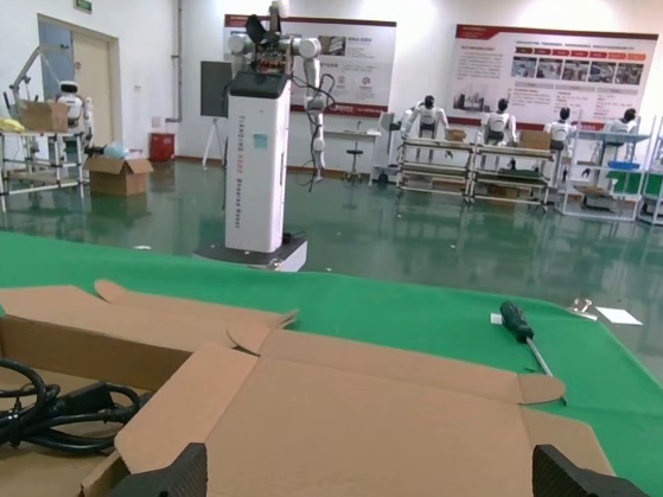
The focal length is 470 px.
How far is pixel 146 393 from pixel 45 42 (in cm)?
615.6

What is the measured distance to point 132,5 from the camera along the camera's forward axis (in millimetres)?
6099

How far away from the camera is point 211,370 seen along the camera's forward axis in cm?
40.4

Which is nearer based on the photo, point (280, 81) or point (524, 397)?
point (524, 397)

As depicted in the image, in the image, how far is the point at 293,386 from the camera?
0.425 m

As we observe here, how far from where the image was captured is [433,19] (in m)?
6.069

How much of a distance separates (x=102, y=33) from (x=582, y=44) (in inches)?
235.02

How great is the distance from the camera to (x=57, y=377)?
1.538 ft

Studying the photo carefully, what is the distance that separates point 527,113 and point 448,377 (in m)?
6.398

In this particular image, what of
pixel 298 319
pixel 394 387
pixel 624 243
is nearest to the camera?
pixel 394 387

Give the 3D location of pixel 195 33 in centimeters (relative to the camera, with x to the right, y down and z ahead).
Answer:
(-192.4, -302.7, 661.6)

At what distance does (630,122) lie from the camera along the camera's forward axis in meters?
5.663

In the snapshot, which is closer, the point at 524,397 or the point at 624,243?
the point at 524,397

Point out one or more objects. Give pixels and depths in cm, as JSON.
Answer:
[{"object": "lid", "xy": [368, 439], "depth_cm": 36.0}]

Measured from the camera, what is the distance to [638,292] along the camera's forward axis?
328.9 cm

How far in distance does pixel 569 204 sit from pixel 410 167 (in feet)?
6.645

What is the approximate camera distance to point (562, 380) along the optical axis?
542 mm

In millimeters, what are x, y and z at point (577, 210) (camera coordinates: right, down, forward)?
(2981, -460, 5607)
